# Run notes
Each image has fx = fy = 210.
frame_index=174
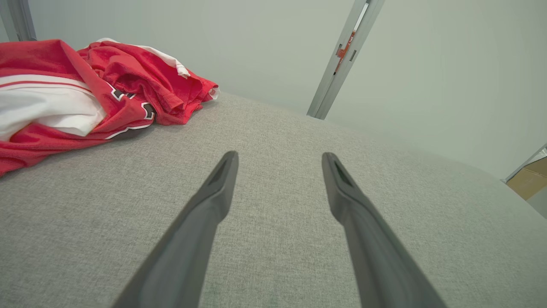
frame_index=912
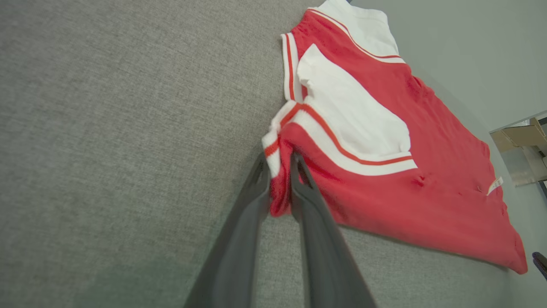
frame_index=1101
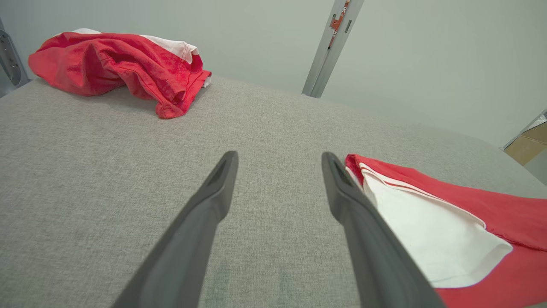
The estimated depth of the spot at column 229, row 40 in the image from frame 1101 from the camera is 0.633 m.
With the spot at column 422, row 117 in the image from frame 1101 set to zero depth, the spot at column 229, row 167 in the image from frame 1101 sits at -0.736 m.
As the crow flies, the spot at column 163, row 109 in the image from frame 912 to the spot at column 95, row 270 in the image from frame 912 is 0.083 m.
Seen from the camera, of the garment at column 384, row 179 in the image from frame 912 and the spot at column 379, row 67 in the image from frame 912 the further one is the spot at column 379, row 67 in the image from frame 912.
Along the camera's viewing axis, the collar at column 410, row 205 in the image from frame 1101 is 0.246 m out.
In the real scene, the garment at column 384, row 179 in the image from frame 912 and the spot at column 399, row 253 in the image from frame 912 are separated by 0.063 m, point to point.
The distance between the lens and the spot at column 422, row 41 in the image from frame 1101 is 0.642 m.
